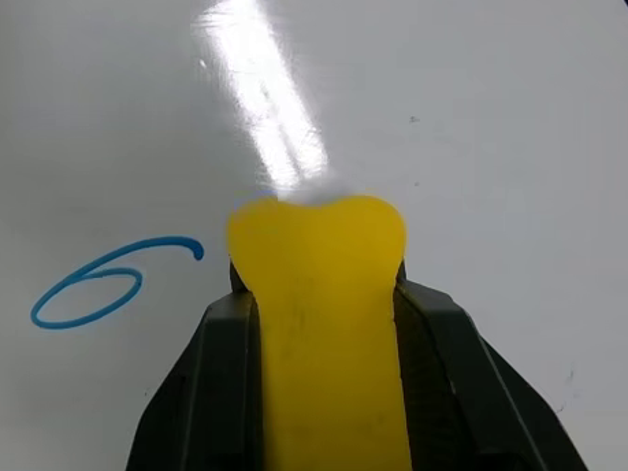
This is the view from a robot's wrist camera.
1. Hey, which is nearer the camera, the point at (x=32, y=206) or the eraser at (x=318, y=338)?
the eraser at (x=318, y=338)
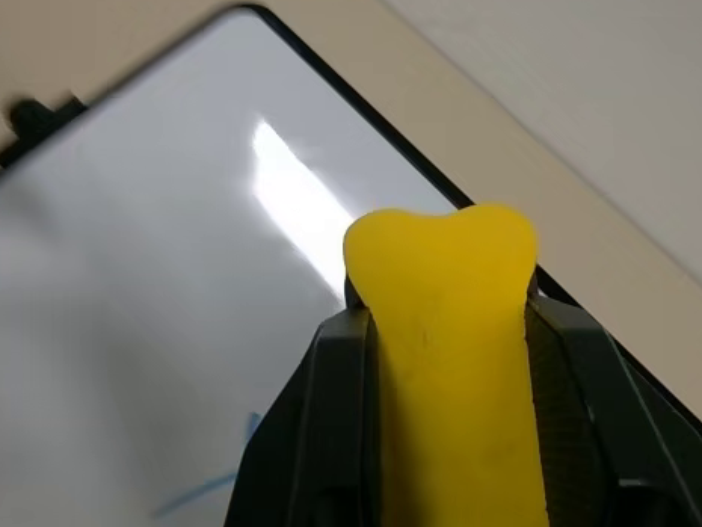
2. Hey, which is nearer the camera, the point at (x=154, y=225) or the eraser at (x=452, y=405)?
the eraser at (x=452, y=405)
